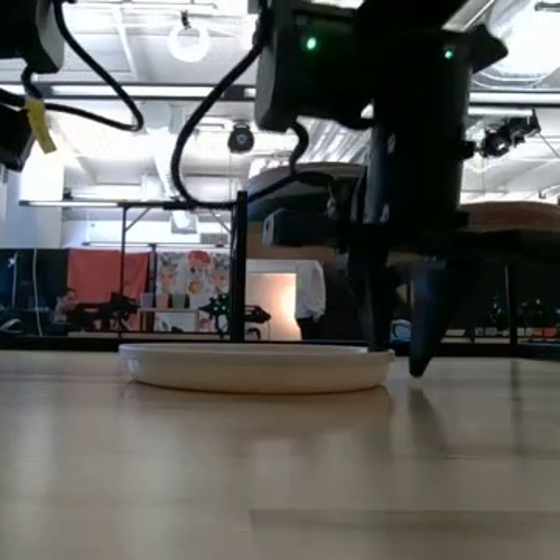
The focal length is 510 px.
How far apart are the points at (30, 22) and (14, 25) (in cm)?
1.1
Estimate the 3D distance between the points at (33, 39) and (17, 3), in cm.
2.3
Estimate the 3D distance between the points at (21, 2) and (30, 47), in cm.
2.9
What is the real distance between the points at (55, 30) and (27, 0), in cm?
3.4
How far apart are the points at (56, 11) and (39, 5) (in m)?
0.04
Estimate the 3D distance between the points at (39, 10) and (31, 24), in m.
0.01
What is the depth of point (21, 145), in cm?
36.8
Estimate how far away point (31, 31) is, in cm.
34.7
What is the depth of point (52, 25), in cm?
36.5
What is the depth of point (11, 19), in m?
0.34
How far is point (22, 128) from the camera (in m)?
0.37
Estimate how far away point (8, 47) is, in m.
0.36
